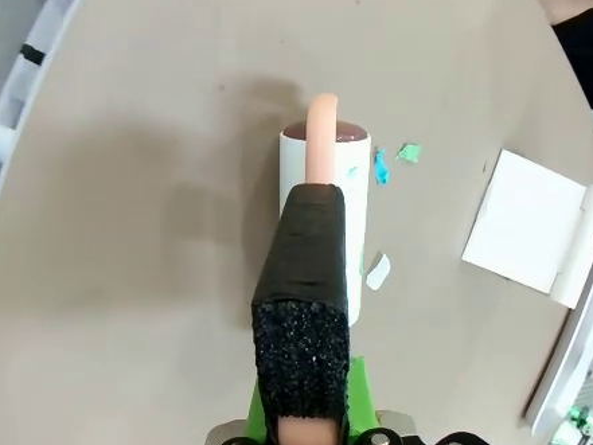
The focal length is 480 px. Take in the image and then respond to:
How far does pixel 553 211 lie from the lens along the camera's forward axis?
1.256 feet

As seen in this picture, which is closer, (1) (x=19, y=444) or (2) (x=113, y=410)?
(1) (x=19, y=444)

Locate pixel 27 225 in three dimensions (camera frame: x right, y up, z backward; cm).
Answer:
(-10.9, 0.1, -17.7)

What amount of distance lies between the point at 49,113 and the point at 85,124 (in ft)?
0.05

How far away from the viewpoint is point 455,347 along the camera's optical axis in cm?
44.4

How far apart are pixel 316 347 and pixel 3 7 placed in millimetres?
984

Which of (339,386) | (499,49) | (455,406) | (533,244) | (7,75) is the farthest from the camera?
(7,75)

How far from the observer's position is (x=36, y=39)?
82.5cm

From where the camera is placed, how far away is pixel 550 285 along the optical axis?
1.245ft

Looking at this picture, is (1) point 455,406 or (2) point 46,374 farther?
(1) point 455,406

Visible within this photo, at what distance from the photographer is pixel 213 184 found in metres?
0.23

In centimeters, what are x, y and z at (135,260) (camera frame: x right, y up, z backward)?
(-7.4, -1.6, -21.3)

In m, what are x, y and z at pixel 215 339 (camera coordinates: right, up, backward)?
(-0.044, -0.063, -0.256)

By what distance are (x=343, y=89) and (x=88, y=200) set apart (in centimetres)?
14.9

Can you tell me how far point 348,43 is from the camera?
0.26 metres

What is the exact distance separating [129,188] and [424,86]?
0.661ft

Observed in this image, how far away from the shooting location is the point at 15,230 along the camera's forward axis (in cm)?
17.5

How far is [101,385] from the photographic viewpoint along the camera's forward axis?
0.22 m

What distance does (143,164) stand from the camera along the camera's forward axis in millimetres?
203

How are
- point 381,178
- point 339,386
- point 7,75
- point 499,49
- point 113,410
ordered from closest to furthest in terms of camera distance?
1. point 339,386
2. point 113,410
3. point 381,178
4. point 499,49
5. point 7,75

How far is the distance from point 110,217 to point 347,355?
14.2 cm

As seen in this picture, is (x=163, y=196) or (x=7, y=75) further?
(x=7, y=75)

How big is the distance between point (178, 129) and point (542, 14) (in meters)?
0.36
